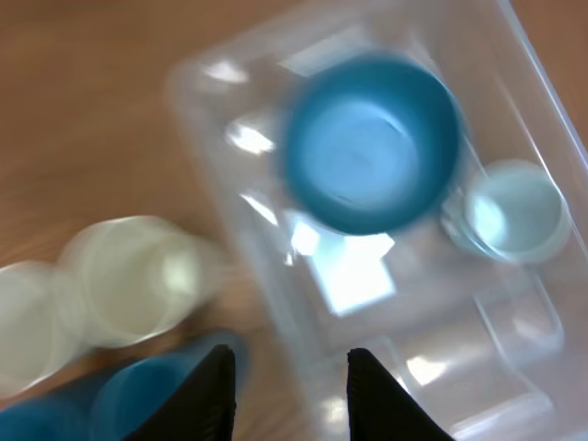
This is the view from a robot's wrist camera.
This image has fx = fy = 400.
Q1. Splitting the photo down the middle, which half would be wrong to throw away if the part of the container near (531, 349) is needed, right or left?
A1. Right

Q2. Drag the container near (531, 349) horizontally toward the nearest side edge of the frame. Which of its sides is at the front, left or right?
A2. Right

